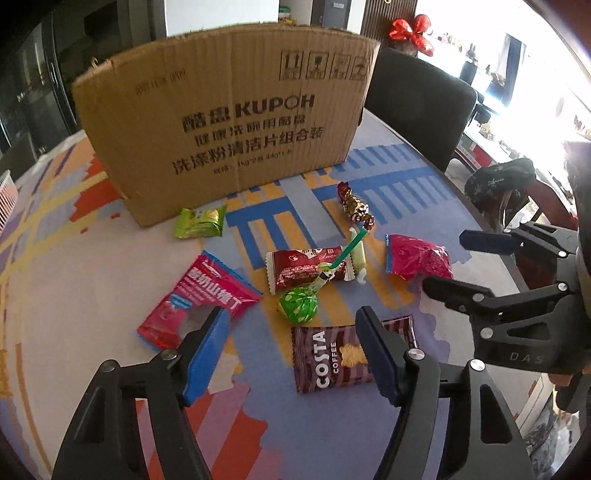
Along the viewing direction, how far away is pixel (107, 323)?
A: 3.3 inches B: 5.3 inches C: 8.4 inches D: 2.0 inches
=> B
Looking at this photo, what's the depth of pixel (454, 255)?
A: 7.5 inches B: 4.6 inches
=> A
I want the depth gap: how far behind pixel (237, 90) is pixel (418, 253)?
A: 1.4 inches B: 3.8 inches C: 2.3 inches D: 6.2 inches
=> A
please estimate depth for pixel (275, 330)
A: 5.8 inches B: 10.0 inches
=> A
